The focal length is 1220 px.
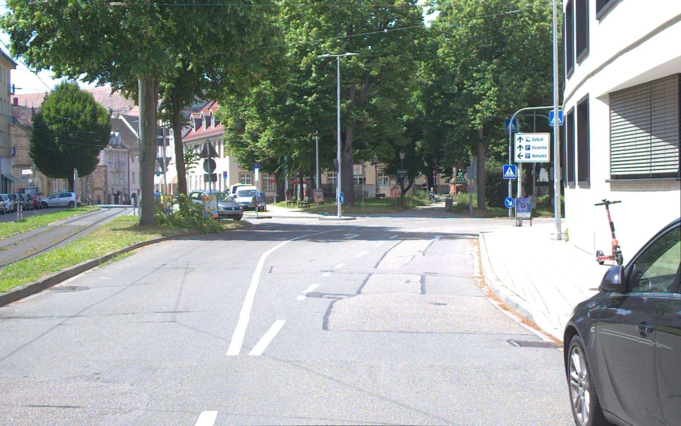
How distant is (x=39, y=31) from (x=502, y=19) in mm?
39137

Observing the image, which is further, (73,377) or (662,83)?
(662,83)

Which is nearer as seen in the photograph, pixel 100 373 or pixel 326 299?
pixel 100 373

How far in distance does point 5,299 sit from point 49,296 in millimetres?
2008

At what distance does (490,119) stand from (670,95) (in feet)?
170

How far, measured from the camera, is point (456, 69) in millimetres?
79424

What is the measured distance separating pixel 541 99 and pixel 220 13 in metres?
37.4

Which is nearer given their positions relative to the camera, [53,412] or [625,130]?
[53,412]

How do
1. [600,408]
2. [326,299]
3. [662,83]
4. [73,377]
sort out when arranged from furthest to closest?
[662,83] > [326,299] > [73,377] > [600,408]

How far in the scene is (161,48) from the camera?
130ft

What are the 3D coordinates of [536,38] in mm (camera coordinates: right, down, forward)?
(12333, -10521, 75557)

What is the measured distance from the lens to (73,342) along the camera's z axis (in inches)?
506

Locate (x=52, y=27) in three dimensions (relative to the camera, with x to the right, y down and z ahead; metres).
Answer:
(-9.06, -5.71, 38.53)

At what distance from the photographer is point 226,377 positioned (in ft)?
33.3

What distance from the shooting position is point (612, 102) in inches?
1009

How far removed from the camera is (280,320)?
14747 mm

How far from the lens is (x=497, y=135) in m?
78.2

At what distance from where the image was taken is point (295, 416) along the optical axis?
835cm

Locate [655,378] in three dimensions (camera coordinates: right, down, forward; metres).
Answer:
(1.64, 0.87, 6.27)

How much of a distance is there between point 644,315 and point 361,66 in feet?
218

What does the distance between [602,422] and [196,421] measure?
268 centimetres

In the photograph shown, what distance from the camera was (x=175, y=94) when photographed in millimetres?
48796

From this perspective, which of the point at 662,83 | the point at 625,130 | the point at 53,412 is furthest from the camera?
the point at 625,130
